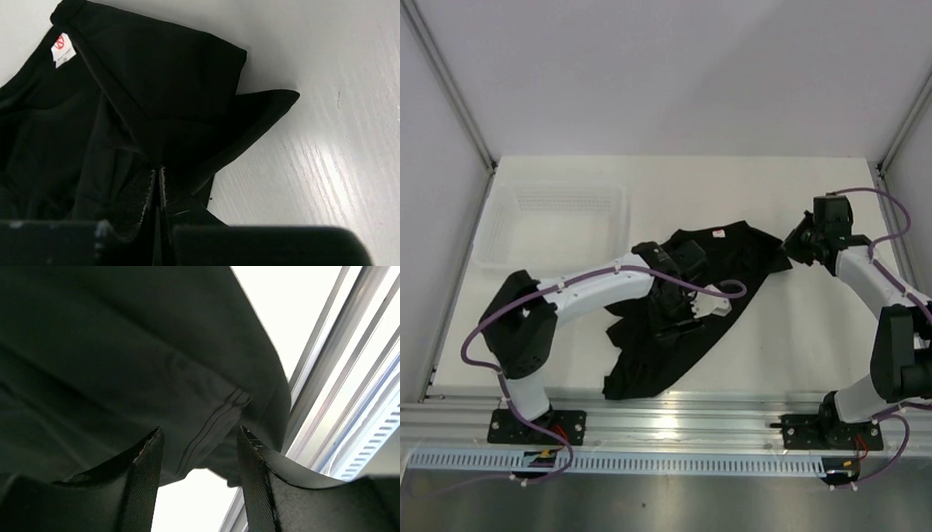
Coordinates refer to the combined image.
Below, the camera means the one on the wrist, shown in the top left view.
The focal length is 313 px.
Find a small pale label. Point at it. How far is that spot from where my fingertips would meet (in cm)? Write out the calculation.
Where the fingertips would meet: pixel (157, 165), depth: about 14.9 cm
Small pale label: pixel (62, 47), depth: about 29.1 cm
Ahead = object depth - fingertip depth = 29.1 - 14.9 = 14.2 cm
Right of the fingertips: about -9.0 cm
Down from the fingertips: about -9.4 cm
Total distance = sqrt(ahead^2 + right^2 + down^2) = sqrt(14.2^2 + (-9.0)^2 + (-9.4)^2) = 19.3 cm
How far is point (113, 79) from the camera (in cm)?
21.2
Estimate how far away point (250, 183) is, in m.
0.24
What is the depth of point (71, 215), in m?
0.33
